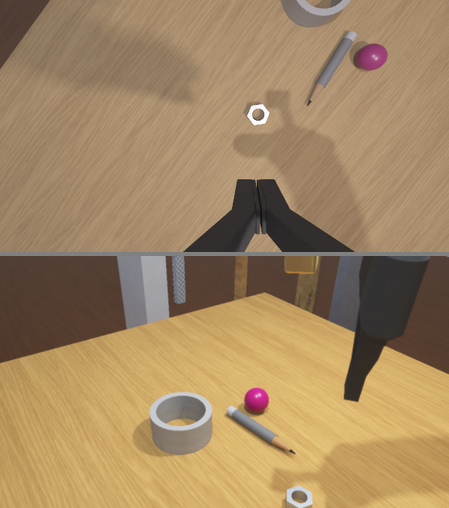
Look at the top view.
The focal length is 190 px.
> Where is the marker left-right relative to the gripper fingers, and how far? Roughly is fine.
14 cm right.
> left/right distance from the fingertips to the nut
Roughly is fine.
3 cm right.
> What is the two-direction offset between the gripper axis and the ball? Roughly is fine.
19 cm right, 11 cm up.
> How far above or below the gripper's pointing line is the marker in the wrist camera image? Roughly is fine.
11 cm up.
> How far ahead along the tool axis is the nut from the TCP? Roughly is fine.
20 cm.
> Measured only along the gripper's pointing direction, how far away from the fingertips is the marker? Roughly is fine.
20 cm.
